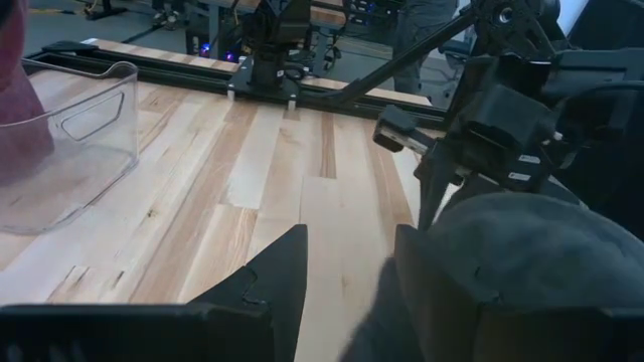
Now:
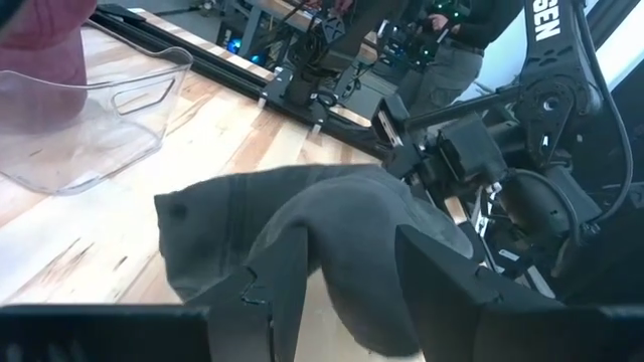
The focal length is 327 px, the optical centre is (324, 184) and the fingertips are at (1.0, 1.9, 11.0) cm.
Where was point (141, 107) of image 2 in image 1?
[98, 128]
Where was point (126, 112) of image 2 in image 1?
[82, 136]
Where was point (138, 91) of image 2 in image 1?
[86, 113]
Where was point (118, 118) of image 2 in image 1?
[78, 145]
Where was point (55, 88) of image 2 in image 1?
[2, 131]
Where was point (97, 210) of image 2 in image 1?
[86, 236]
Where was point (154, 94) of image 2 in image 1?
[107, 112]
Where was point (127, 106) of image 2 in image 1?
[82, 131]
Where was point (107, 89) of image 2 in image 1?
[50, 119]
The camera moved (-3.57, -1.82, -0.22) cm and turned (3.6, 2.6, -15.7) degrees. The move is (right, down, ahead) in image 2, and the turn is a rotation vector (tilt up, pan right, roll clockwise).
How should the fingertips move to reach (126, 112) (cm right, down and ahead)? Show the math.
Same point in image 1: (82, 136)
Lens distortion: small
Without the rotation = (82, 136) rotated by (-3.6, -2.6, 15.7) degrees = (82, 88)
Shift in x = 82 − 126 = -44 px
Pixels from centre = 82 − 324 = -242 px
Depth = (focal length × move right − pixels from centre × move ahead) / shift = (327 × (-3.57) − (-242) × (-0.22)) / (-44) = (-1167.39 − 53.24) / (-44) = -1220.63 / (-44) = 27.7 cm
Right of the camera ≈ -17.0 cm
Down from the camera ≈ -6.2 cm
From the fingertips = (right, down, depth) − fingertips = (-17.0, -6.2, 27.7) − (1.0, 1.9, 11.0) = (-18.0, -8.1, 16.7) cm
Between the fingers? no
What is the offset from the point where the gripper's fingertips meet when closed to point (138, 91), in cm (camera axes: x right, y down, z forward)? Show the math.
Same point in image 1: (86, 113)
Lens distortion: small
Without the rotation = (86, 113) rotated by (-3.6, -2.6, 15.7) degrees = (93, 68)
Shift in x = 93 − 138 = -45 px
Pixels from centre = 93 − 324 = -231 px
Depth = (focal length × move right − pixels from centre × move ahead) / shift = (327 × (-3.57) − (-231) × (-0.22)) / (-45) = (-1167.39 − 50.82) / (-45) = -1218.21 / (-45) = 27.1 cm
Right of the camera ≈ -15.6 cm
Down from the camera ≈ -7.8 cm
From the fingertips = (right, down, depth) − fingertips = (-15.6, -7.8, 27.1) − (1.0, 1.9, 11.0) = (-16.6, -9.7, 16.1) cm
Between the fingers? no
